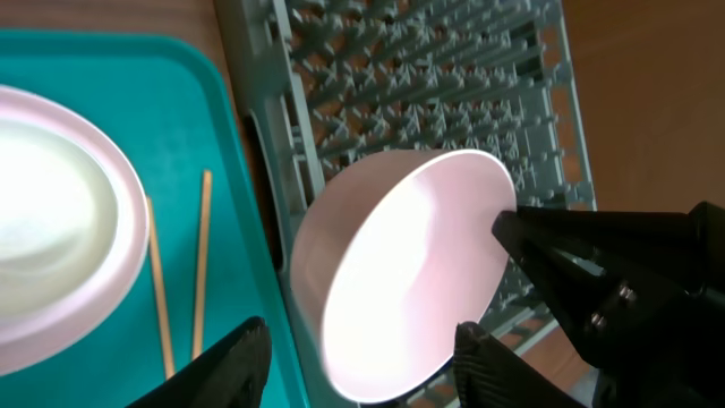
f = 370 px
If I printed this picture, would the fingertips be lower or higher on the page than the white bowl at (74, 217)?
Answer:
Lower.
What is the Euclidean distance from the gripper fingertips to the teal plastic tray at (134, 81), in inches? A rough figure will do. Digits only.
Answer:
12
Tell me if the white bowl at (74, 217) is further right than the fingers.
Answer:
Nope.
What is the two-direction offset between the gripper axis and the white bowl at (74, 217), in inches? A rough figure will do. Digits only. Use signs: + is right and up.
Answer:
-8, -2
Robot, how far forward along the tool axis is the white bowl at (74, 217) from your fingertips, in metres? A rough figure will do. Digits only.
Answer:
0.17
